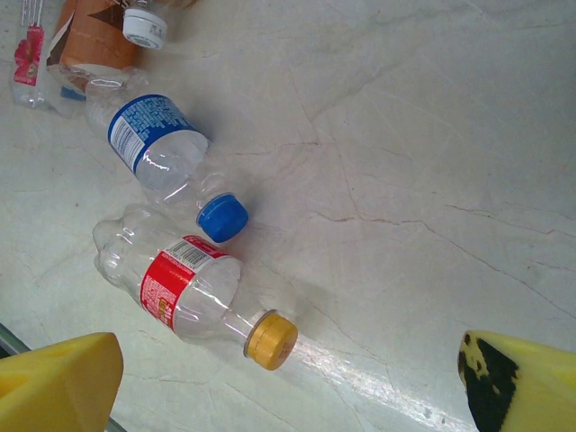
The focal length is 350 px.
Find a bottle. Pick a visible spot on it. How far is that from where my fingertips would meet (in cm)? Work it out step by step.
Where the fingertips would meet: pixel (289, 350), depth ≈ 9.3 cm
Bottle: pixel (183, 279), depth ≈ 21.2 cm
Forward = object depth - fingertip depth = 21.2 - 9.3 = 11.9 cm
Right of the fingertips ≈ -6.2 cm
Down from the fingertips ≈ 0.2 cm
Straight-line distance = √(forward² + right² + down²) = √(11.9² + (-6.2)² + 0.2²) = 13.4 cm
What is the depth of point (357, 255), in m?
0.218
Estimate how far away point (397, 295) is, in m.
0.206
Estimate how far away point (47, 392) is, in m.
0.066
